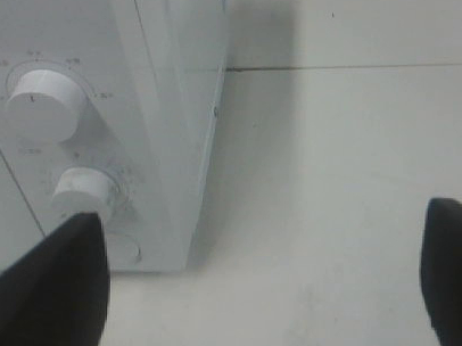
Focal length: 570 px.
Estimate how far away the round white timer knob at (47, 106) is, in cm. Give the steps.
Physical span ≈ 3.5 cm
Opposite edges: (13, 93), (80, 120)
Span in pixels = √((80 - 13)² + (120 - 93)²) = 72 px
Distance from the camera = focal length · physical span / span in pixels = 570 · 3.5 / 72 = 27.7 cm
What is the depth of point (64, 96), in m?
0.291
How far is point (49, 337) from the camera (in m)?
0.100
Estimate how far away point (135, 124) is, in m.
0.318
